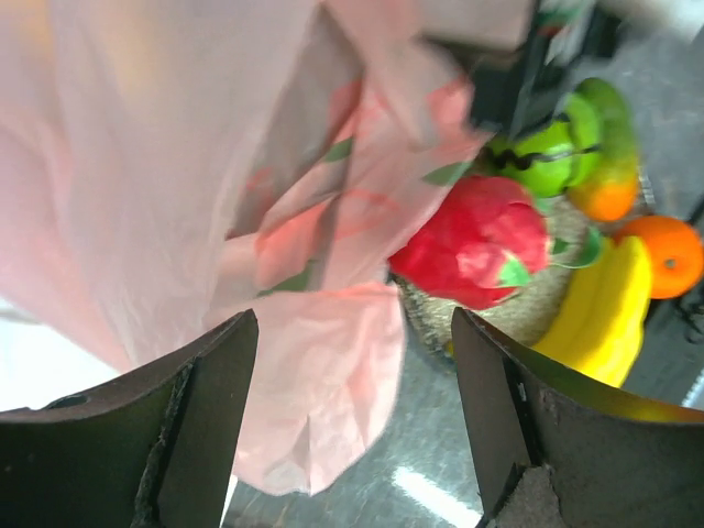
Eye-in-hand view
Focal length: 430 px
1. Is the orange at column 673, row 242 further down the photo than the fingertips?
no
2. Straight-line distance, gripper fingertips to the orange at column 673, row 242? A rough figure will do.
14 in
